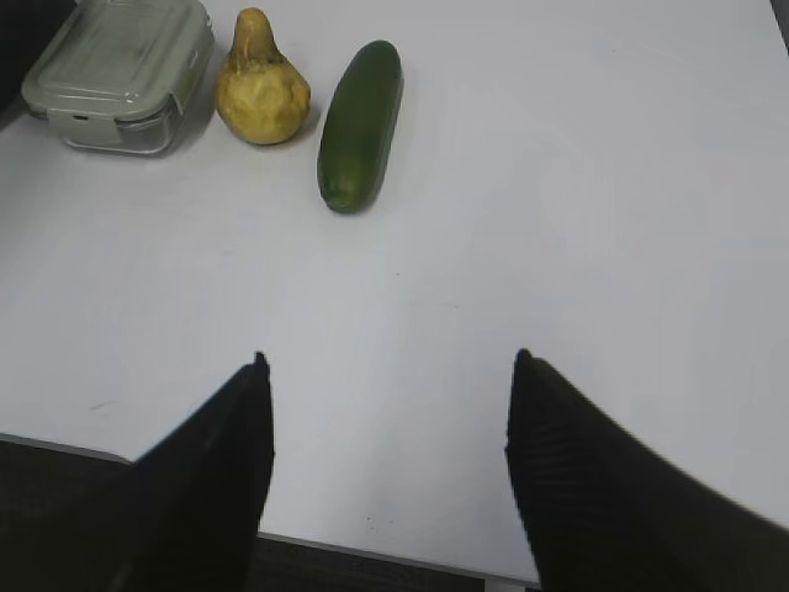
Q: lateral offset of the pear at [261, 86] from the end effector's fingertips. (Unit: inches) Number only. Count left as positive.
+3.2
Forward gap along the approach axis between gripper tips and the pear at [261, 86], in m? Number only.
0.334
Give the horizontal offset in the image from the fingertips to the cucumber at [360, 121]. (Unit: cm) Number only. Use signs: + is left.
+1.5
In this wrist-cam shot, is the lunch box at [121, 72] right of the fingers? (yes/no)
no
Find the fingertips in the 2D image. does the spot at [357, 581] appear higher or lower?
lower
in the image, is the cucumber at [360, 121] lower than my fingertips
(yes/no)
no
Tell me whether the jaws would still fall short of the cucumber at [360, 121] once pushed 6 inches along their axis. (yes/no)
yes
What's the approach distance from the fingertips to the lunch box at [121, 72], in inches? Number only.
13.2
